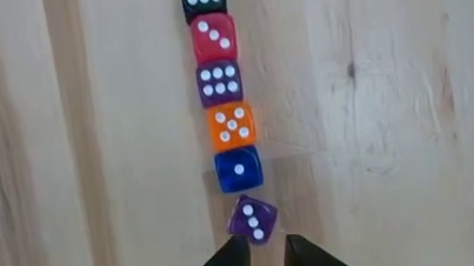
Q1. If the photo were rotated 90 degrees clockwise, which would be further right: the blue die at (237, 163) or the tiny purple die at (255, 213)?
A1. the blue die

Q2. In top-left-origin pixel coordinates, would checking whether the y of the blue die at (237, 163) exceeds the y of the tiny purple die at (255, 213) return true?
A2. no

